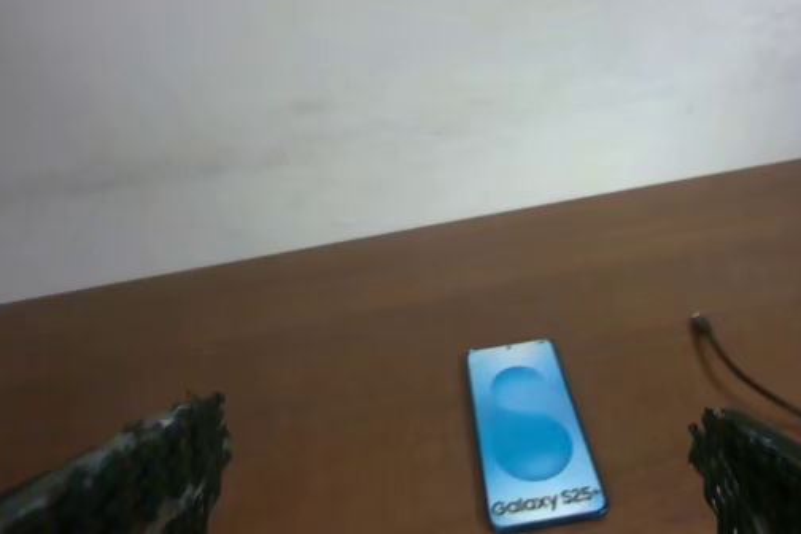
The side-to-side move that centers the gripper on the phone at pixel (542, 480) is 4.7 cm to the right.
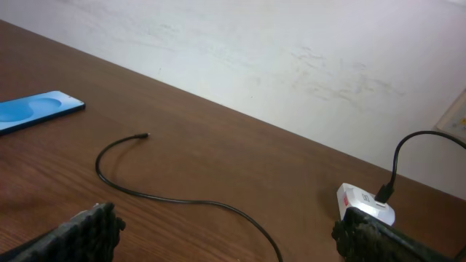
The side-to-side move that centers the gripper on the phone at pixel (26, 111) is 33.1 cm to the left.
